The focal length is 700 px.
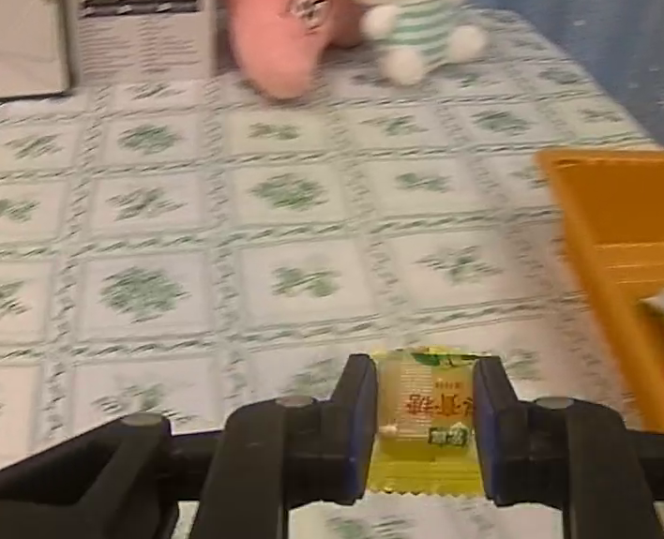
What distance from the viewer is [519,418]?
105 millimetres

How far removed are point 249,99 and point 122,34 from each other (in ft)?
0.451

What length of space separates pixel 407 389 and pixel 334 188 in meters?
0.387

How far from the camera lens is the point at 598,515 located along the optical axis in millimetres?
70

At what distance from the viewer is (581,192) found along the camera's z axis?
0.462 m

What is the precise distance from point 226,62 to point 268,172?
0.632ft

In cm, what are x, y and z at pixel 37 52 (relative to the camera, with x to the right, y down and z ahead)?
(-27.1, -18.7, 57.3)

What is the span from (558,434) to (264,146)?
18.95 inches

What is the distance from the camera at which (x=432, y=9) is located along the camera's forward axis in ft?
2.048

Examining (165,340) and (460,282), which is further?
(460,282)

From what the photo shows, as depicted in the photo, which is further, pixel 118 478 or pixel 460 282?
pixel 460 282

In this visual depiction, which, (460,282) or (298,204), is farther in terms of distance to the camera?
(298,204)

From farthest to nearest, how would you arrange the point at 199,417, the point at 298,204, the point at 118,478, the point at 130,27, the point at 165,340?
1. the point at 130,27
2. the point at 298,204
3. the point at 165,340
4. the point at 199,417
5. the point at 118,478

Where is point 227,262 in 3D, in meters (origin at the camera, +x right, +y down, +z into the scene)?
(-0.068, -0.004, 0.454)

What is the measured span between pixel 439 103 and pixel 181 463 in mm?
580

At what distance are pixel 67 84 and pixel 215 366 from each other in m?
0.355

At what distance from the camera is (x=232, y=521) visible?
0.073 meters

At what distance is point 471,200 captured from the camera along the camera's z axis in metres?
0.517

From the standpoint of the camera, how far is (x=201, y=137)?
56.3 cm

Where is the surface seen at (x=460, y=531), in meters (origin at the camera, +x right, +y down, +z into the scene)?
(0.059, 0.127, 0.318)

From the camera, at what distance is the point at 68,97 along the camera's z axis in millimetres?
607

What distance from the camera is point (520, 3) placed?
88.2 cm

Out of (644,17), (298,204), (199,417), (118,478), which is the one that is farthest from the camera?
(644,17)
